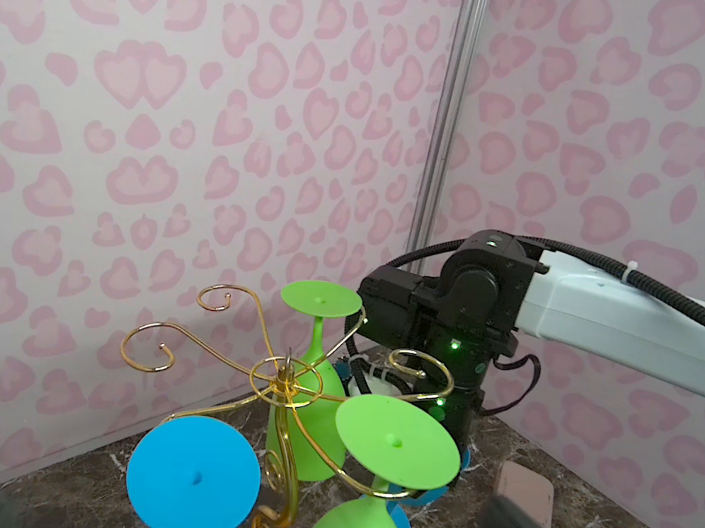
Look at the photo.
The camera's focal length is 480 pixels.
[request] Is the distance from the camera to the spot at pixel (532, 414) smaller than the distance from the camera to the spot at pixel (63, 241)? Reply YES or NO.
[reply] NO
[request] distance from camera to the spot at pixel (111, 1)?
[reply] 500 mm
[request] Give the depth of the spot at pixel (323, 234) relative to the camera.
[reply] 882 mm
